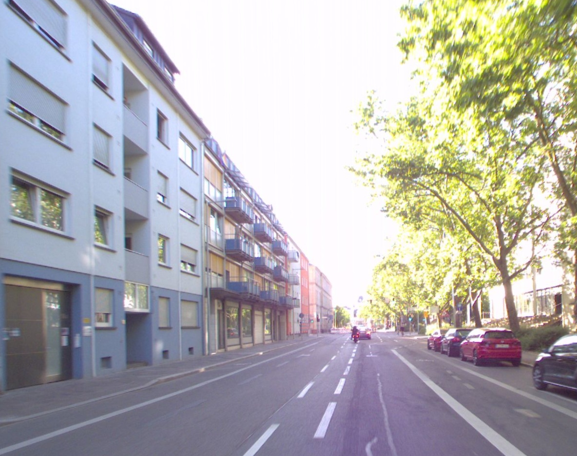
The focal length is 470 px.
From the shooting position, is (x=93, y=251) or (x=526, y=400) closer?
(x=526, y=400)

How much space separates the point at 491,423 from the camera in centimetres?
653

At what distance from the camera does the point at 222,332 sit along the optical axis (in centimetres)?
3058

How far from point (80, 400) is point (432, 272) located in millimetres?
40853

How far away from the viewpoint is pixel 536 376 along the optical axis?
1041 centimetres

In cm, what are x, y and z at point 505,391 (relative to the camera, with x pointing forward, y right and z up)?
(1000, 509, -371)

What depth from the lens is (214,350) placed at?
2866cm

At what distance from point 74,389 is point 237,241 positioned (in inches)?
765

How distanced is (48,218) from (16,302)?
3.05 m

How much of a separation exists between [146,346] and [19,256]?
806 centimetres

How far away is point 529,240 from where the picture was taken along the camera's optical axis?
30612mm

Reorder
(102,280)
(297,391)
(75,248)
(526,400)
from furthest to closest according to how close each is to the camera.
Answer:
1. (102,280)
2. (75,248)
3. (297,391)
4. (526,400)

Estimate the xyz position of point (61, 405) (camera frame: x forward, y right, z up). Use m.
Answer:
(11.17, -5.14, -4.05)

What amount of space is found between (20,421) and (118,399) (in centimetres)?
262

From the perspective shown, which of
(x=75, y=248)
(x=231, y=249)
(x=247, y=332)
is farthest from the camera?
(x=247, y=332)

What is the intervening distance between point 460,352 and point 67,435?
62.3ft

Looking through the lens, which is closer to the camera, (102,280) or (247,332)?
(102,280)

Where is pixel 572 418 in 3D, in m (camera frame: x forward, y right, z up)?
(6.80, 4.71, -3.03)

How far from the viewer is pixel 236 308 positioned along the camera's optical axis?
35172 mm

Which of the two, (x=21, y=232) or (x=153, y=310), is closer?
(x=21, y=232)

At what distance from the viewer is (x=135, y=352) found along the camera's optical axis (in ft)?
67.7

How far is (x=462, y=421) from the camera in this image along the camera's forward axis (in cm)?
682

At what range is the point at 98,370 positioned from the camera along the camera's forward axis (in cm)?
1652
